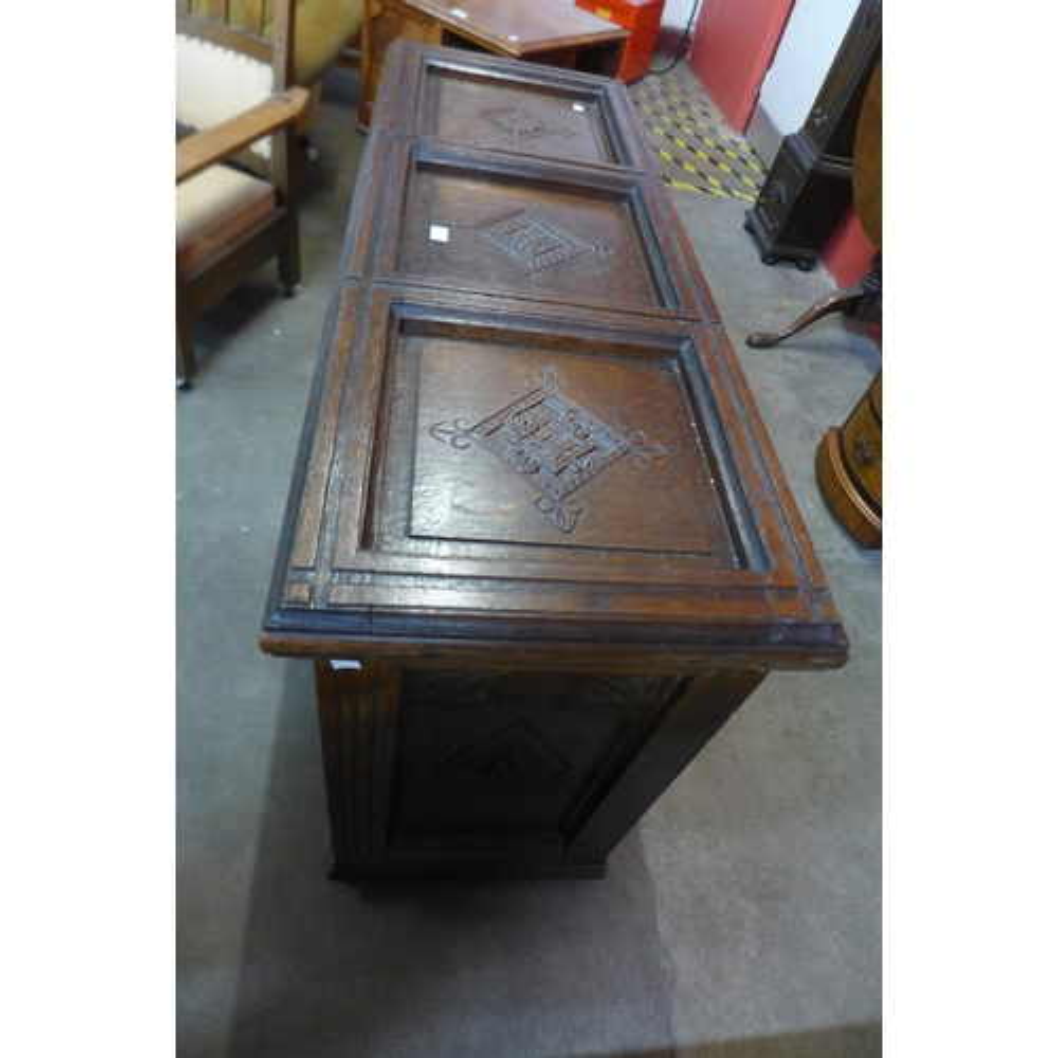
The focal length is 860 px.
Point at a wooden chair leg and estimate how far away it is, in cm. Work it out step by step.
Location: (185, 343)
Edge pixels: (178, 284), (187, 388)
Apparent span = sqrt((187 - 178)**2 + (388 - 284)**2) = 104 px
Physical span ~ 28.9 cm
Distance = focal length * physical span / apparent span = 860 * 28.9 / 104 = 239.0 cm
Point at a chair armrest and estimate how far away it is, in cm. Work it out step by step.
Location: (238, 132)
Edge pixels: (176, 166), (307, 94)
Apparent span = sqrt((307 - 176)**2 + (166 - 94)**2) = 149 px
Physical span ~ 36.8 cm
Distance = focal length * physical span / apparent span = 860 * 36.8 / 149 = 212.4 cm
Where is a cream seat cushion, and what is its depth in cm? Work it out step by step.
Location: (216, 212)
Edge pixels: (176, 250), (254, 178)
Apparent span = sqrt((254 - 176)**2 + (250 - 178)**2) = 106 px
Physical span ~ 28.8 cm
Distance = focal length * physical span / apparent span = 860 * 28.8 / 106 = 233.7 cm
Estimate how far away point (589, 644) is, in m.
1.145
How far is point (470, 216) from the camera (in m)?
1.738
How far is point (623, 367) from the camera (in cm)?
151.8
